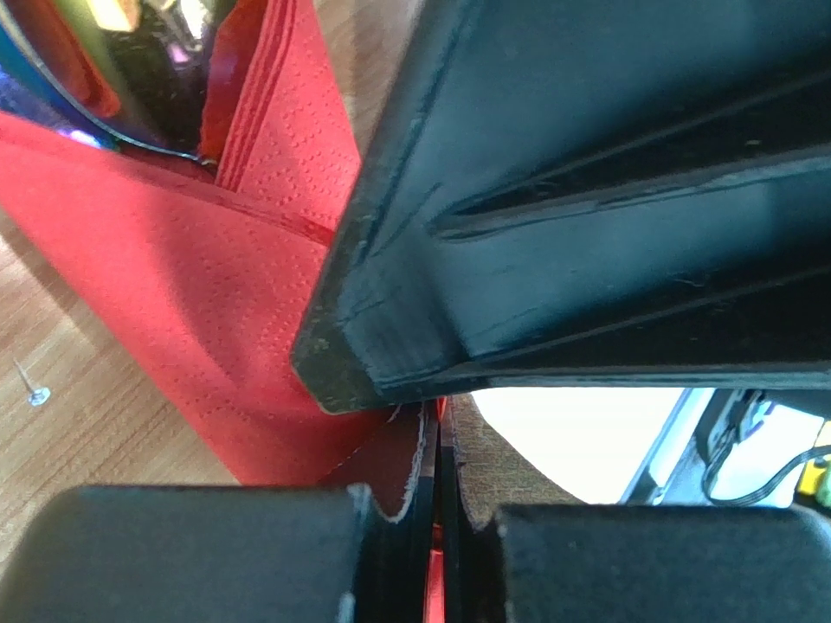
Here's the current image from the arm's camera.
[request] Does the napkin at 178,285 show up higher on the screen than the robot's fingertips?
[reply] yes
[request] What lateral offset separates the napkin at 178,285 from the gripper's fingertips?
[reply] 4.1 cm to the left
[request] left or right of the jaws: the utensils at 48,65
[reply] left
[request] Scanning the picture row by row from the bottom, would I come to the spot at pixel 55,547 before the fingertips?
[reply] yes
